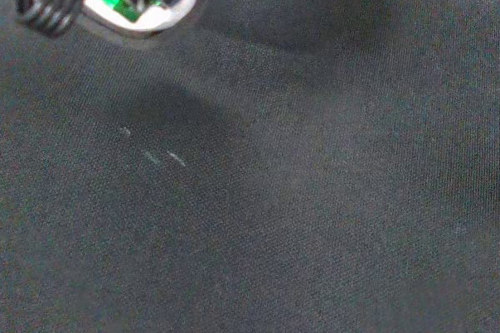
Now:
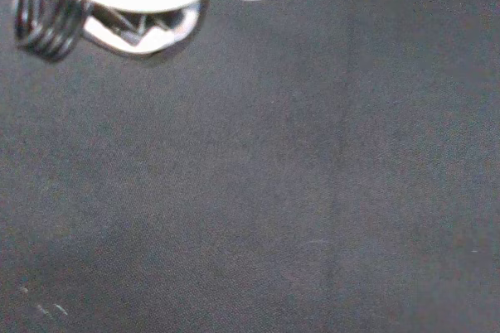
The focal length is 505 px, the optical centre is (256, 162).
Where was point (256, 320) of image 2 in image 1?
[433, 188]
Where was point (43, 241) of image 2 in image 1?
[144, 74]
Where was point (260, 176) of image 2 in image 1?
[422, 5]
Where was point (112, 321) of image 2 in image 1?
[243, 179]
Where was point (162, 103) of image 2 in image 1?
out of view
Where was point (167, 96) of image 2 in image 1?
out of view
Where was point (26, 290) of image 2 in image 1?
[129, 132]
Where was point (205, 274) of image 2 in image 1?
[359, 126]
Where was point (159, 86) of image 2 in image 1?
out of view
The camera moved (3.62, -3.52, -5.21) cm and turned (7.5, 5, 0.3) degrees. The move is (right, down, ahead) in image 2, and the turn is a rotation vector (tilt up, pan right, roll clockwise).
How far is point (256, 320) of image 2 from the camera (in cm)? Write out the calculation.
In image 1: (433, 188)
Lens distortion: small
Corrected for the turn = (433, 188) rotated by (-7.5, -5, -0.3) degrees = (387, 253)
Parallax in x = 387 − 256 = 131 px
Pixels from centre = 387 − 256 = 131 px
Depth = (focal length × move right − pixels from centre × move ahead) ÷ parallax = (505 × 3.62 − 131 × (-5.21)) ÷ 131 = (1828.1 − (-682.51)) ÷ 131 = 2510.61 ÷ 131 = 19.2 cm
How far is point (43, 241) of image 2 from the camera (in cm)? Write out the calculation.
In image 1: (144, 74)
Lens distortion: small
Corrected for the turn = (144, 74) rotated by (-7.5, -5, -0.3) degrees = (98, 140)
Parallax in y = 140 − 241 = -101 px
Pixels from centre = 140 − 162 = -22 px
Depth = (focal length × move down − pixels from centre × move ahead) ÷ parallax = (505 × (-3.52) − (-22) × (-5.21)) ÷ (-101) = (-1777.6 − 114.62) ÷ (-101) = -1892.22 ÷ (-101) = 18.7 cm
